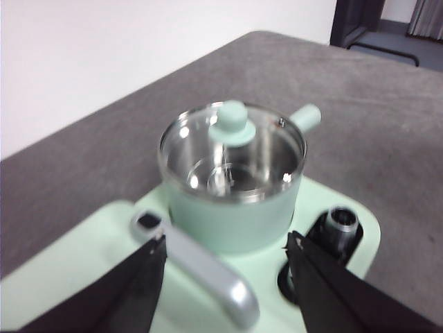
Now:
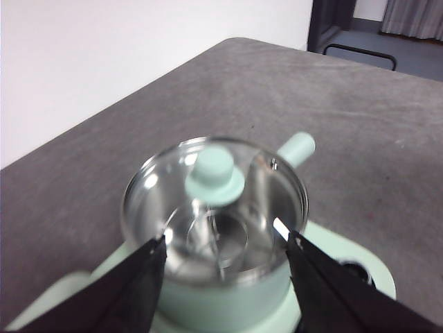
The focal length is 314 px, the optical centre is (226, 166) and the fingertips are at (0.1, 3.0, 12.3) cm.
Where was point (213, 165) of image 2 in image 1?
[231, 112]
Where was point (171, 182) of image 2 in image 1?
[198, 138]
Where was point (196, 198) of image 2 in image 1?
[216, 148]
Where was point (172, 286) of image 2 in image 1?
[194, 200]
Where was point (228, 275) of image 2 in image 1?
[236, 192]
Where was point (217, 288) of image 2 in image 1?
[227, 201]
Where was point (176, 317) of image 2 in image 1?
[195, 233]
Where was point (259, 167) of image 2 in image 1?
[269, 127]
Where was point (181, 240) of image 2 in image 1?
[203, 186]
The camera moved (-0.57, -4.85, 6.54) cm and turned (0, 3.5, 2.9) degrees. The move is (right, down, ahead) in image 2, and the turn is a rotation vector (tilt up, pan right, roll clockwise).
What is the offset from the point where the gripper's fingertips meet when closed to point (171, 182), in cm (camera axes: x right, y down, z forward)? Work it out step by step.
In image 1: (198, 138)
Lens distortion: small
Without the rotation = (198, 138) rotated by (0, -3.5, -2.9) degrees = (177, 140)
Shift in y = 140 - 182 = -42 px
Pixels from centre = 140 - 166 = -26 px
Depth = (focal length · move down - pixels from centre · move ahead) / shift = (314 · (-4.85) - (-26) · 6.54) / (-42) = (-1522.9 - (-170.04)) / (-42) = -1352.86 / (-42) = 32.2 cm
Right of the camera = (x - centre x) · depth / focal length = (171 - 226) · 32.2 / 314 = -5.6 cm
Down from the camera = (y - centre y) · depth / focal length = (182 - 166) · 32.2 / 314 = 1.6 cm
Offset = (right, down, depth) - fingertips = (-5.6, 1.6, 32.2) - (0.1, 3.0, 12.3) = (-5.7, -1.4, 19.9) cm
Would closing now pinch that exact spot? no
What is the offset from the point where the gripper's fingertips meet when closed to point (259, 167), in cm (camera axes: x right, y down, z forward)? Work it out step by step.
In image 1: (269, 127)
Lens distortion: small
Without the rotation = (269, 127) rotated by (0, -3.5, -2.9) degrees = (248, 126)
Shift in y = 126 - 167 = -41 px
Pixels from centre = 126 - 166 = -40 px
Depth = (focal length · move down - pixels from centre · move ahead) / shift = (314 · (-4.85) - (-40) · 6.54) / (-41) = (-1522.9 - (-261.6)) / (-41) = -1261.3 / (-41) = 30.8 cm
Right of the camera = (x - centre x) · depth / focal length = (259 - 226) · 30.8 / 314 = 3.2 cm
Down from the camera = (y - centre y) · depth / focal length = (167 - 166) · 30.8 / 314 = 0.1 cm
Offset = (right, down, depth) - fingertips = (3.2, 0.1, 30.8) - (0.1, 3.0, 12.3) = (3.1, -2.9, 18.5) cm
Would closing now pinch that exact spot? no
